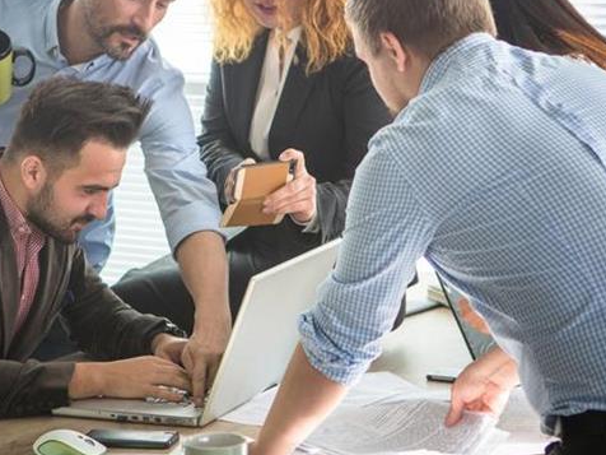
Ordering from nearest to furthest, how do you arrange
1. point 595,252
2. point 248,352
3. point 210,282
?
point 595,252 < point 248,352 < point 210,282

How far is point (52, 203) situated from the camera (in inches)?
107

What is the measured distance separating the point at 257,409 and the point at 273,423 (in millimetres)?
419

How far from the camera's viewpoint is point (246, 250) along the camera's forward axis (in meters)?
3.37

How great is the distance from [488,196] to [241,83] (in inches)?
69.0

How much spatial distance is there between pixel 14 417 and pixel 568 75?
1.09 metres

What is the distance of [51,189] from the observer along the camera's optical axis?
271 cm

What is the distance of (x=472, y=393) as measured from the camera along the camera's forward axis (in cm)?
241

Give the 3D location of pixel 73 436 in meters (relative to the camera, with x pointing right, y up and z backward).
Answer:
(-0.35, -0.31, -2.27)

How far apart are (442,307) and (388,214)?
147 centimetres

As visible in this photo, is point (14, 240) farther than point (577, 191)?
Yes

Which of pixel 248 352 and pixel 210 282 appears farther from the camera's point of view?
pixel 210 282

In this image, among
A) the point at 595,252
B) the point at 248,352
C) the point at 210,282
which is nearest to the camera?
the point at 595,252

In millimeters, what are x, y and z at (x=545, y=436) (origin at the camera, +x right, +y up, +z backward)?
(377, -324, -2377)

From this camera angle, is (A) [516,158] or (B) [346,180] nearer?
(A) [516,158]

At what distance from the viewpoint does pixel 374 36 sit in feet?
6.76

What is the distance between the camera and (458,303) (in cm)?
270

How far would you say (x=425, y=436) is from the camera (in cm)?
233

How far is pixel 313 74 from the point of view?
341 centimetres

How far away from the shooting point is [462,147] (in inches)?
73.9

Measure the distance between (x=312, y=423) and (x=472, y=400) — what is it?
0.42m

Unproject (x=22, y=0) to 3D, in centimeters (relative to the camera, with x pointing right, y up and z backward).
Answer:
(-64, 52, -344)

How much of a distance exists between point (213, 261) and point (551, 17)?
3.33ft
